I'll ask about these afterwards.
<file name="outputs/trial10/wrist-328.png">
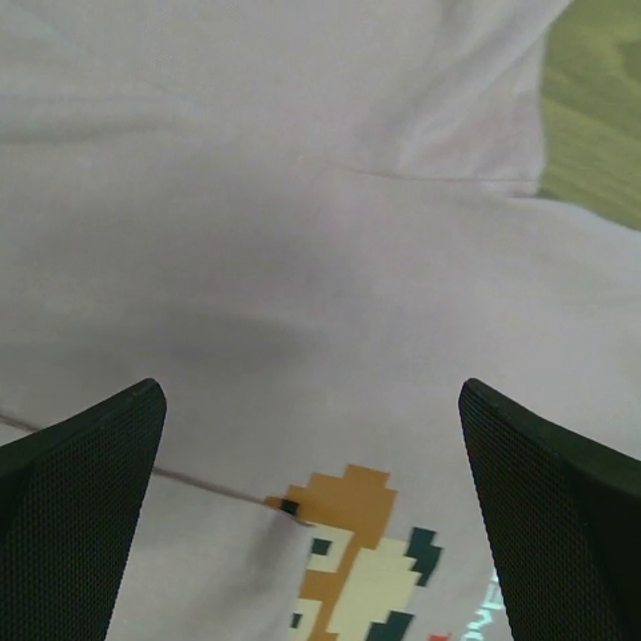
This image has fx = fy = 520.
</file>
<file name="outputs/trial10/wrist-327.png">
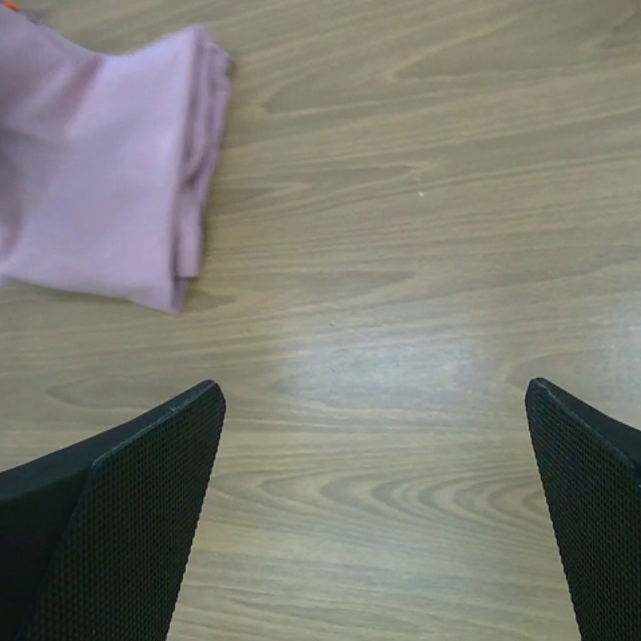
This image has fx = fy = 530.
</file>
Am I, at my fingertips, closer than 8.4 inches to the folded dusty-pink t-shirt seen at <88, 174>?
no
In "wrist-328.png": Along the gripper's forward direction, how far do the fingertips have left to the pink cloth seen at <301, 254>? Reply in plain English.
That'd be 2 inches.
